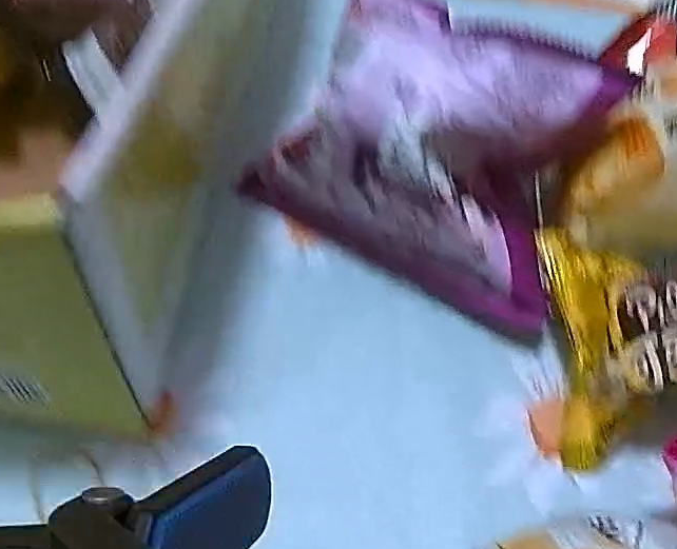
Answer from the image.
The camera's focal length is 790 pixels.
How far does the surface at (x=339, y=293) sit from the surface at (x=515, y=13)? approx. 207 mm
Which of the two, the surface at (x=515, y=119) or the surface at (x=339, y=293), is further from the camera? the surface at (x=339, y=293)
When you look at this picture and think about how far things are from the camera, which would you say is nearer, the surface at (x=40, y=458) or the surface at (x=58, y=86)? the surface at (x=40, y=458)
